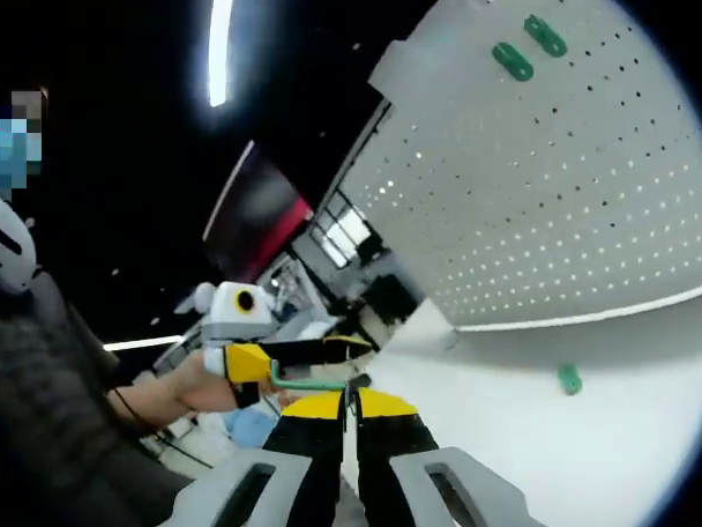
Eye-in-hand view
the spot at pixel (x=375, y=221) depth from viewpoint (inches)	17.5
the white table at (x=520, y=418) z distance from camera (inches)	7.4
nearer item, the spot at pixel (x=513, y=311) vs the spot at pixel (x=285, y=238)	spot at pixel (x=513, y=311)
